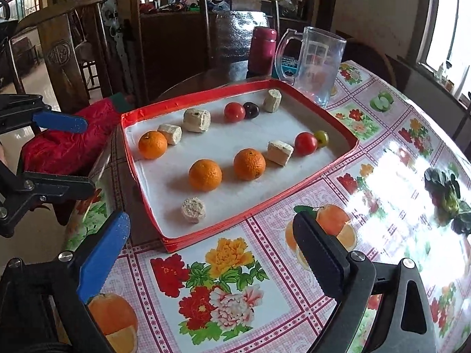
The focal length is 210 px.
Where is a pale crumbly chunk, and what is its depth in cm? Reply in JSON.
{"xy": [279, 152], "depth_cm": 24.3}
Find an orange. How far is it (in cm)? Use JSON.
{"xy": [249, 163], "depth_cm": 22.3}
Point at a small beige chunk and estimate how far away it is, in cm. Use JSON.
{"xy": [192, 206], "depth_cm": 19.3}
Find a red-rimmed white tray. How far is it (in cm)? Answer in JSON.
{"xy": [162, 179], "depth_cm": 23.6}
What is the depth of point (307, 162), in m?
0.263
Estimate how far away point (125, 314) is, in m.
0.128
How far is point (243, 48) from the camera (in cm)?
74.0
